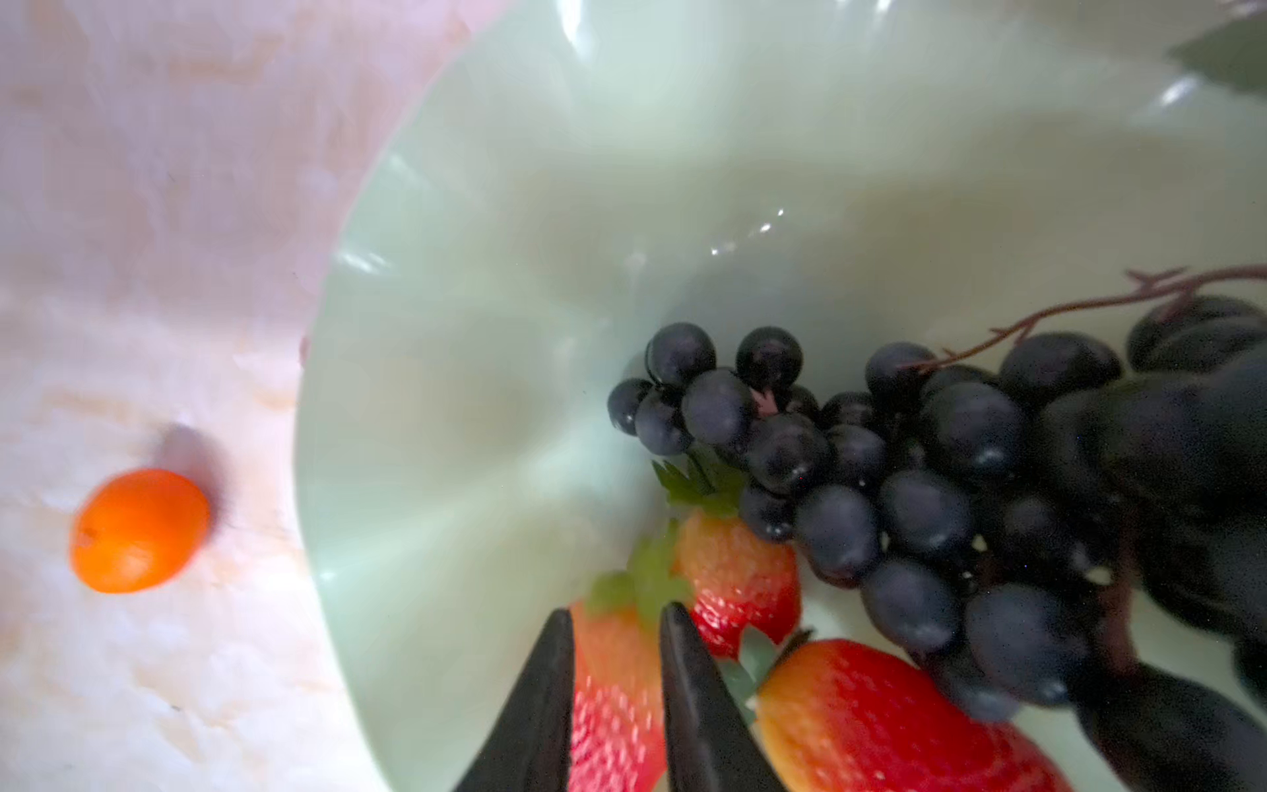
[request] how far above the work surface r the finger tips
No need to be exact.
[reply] 3 in
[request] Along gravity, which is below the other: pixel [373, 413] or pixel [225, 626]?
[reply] pixel [225, 626]
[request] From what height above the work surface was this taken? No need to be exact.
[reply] 6 in
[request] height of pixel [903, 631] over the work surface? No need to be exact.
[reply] 2 in
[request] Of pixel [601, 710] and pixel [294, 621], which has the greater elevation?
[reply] pixel [601, 710]
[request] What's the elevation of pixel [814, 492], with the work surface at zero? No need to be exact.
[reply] 2 in
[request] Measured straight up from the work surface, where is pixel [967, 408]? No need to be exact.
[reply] 2 in
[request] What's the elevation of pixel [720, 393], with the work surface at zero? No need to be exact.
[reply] 2 in
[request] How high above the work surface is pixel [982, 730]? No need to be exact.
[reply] 2 in
